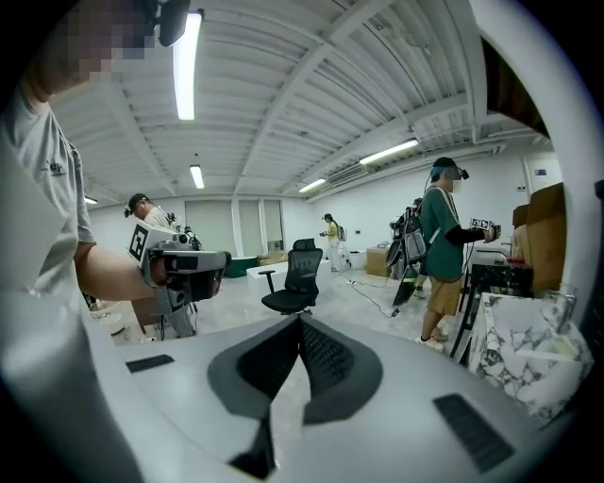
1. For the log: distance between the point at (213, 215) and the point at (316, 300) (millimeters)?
About 4022 mm.
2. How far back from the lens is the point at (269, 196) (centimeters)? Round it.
Around 477 cm.
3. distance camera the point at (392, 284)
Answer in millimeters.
Roughly 2499 mm.
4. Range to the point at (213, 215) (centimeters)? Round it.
The point at (213, 215) sits about 410 cm away.
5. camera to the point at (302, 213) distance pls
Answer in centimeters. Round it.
I'd say 519 cm.
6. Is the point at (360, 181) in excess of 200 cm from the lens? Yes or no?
Yes.
